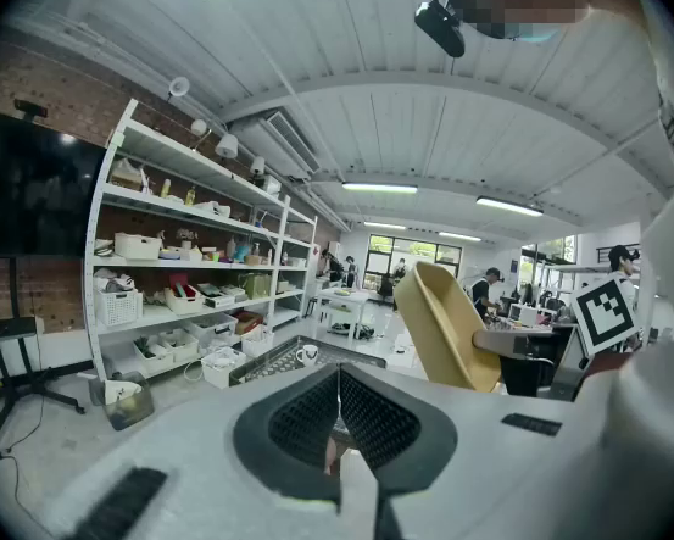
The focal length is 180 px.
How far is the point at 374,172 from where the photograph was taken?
3063 mm

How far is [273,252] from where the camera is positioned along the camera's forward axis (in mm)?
2994

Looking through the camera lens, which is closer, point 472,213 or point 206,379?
point 206,379

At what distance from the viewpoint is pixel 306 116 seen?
5.208ft

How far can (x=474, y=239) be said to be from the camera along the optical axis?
4.666 meters

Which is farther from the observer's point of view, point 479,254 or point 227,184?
point 479,254

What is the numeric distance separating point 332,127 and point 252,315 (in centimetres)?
279.2

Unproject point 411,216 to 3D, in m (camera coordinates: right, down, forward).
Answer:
(2.030, -1.476, 4.728)

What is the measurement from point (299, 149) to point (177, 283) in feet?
7.099

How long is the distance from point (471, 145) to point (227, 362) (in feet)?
12.116

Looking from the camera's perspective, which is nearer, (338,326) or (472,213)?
(338,326)

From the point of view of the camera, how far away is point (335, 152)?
2.626 meters

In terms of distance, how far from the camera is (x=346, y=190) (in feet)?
13.472

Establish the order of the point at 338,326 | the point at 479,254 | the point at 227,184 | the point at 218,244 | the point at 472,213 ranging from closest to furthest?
1. the point at 227,184
2. the point at 218,244
3. the point at 338,326
4. the point at 472,213
5. the point at 479,254

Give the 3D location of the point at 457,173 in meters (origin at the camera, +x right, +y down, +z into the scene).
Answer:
(1.930, -1.557, 2.450)

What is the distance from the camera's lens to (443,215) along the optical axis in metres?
4.380

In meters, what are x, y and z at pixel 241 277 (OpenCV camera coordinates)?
(-1.159, 0.086, 2.091)

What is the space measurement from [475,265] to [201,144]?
7.729m

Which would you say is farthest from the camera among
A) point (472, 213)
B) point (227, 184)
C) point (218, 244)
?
point (472, 213)

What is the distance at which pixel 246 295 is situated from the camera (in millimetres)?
2001

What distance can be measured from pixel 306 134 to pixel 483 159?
2.477m

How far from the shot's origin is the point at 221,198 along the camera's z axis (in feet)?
6.580

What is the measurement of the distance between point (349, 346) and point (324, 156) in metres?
2.977
